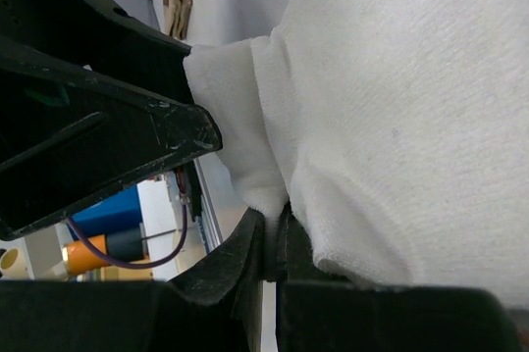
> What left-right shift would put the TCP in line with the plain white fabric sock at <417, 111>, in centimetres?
Should be 3.0 centimetres right.
